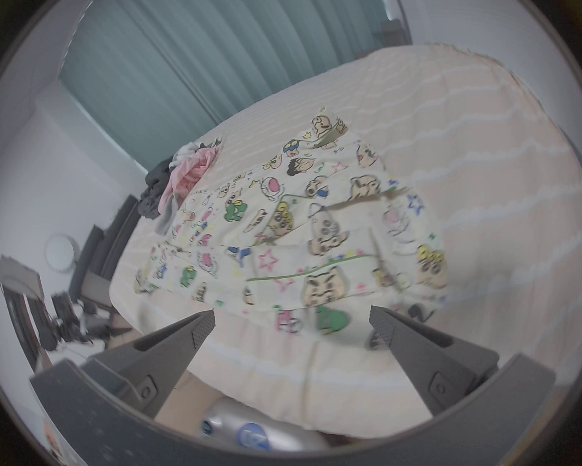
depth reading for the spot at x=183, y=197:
544 mm
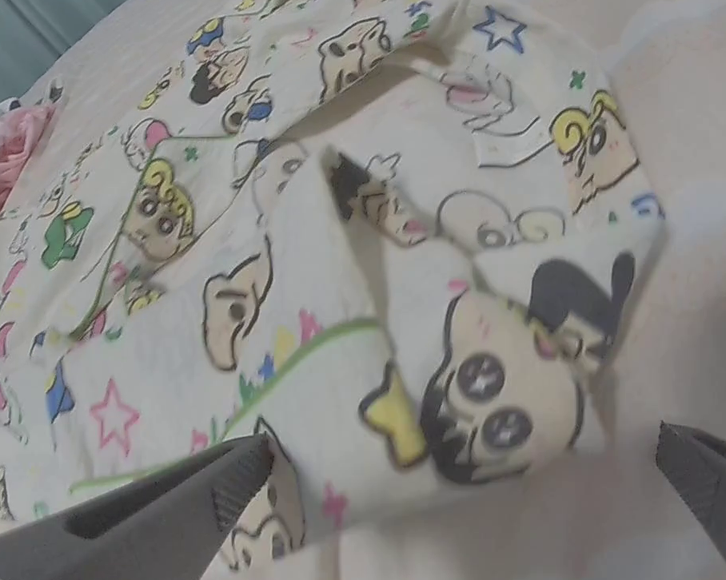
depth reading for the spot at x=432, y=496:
82 mm
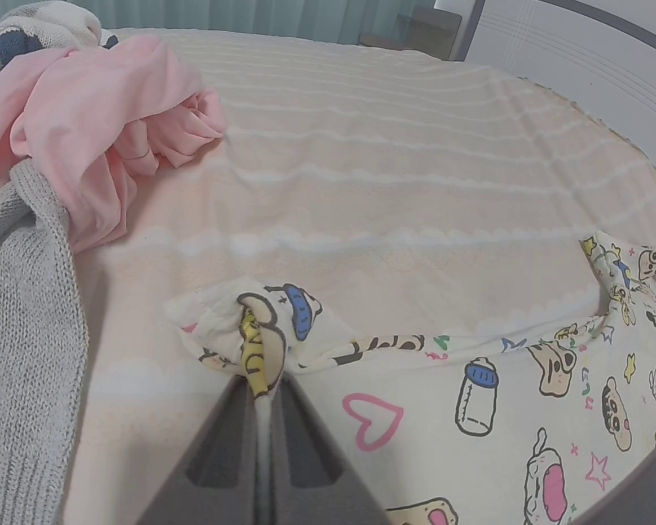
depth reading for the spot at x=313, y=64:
542 mm
